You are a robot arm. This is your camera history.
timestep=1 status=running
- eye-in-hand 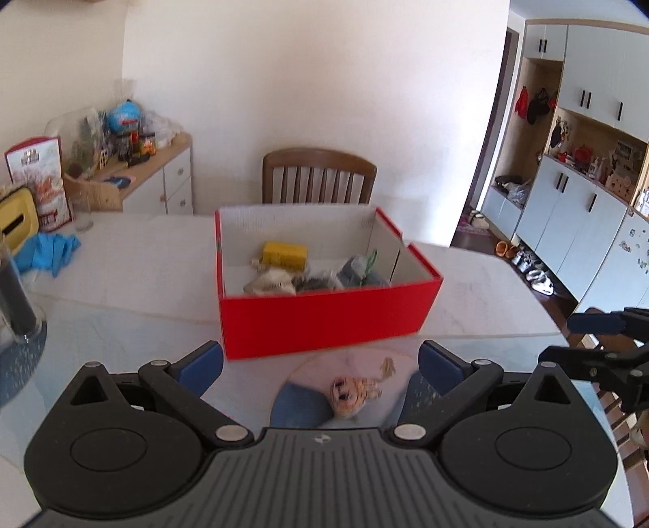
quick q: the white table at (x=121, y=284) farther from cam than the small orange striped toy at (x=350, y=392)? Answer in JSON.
{"estimate": true}

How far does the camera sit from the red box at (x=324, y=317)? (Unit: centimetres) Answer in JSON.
{"estimate_cm": 34.5}

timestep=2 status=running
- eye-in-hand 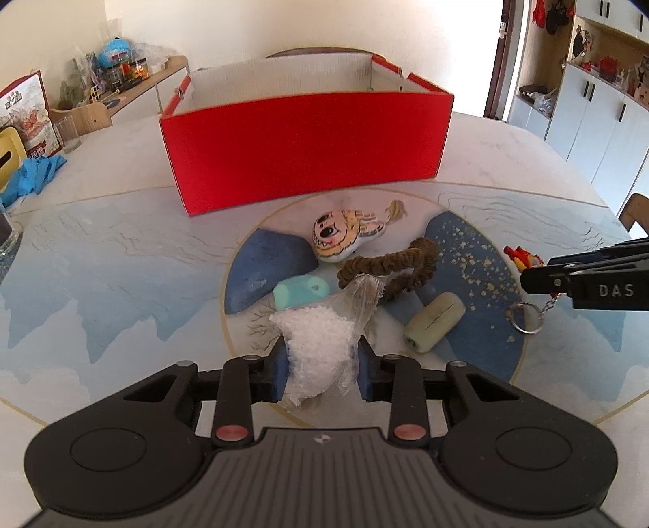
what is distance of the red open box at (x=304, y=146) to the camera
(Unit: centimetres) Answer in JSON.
{"estimate_cm": 25.9}

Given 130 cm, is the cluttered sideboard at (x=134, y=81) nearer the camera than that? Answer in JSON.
{"estimate": true}

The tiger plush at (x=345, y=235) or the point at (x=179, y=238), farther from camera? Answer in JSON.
{"estimate": "point at (x=179, y=238)"}

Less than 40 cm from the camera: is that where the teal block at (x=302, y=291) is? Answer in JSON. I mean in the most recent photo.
{"estimate": true}

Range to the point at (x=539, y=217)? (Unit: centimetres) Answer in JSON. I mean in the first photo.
{"estimate_cm": 205.1}

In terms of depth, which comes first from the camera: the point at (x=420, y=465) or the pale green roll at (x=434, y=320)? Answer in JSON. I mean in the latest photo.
{"estimate": "point at (x=420, y=465)"}

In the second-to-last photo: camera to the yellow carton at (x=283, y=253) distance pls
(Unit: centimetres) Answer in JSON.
{"estimate_cm": 47.7}

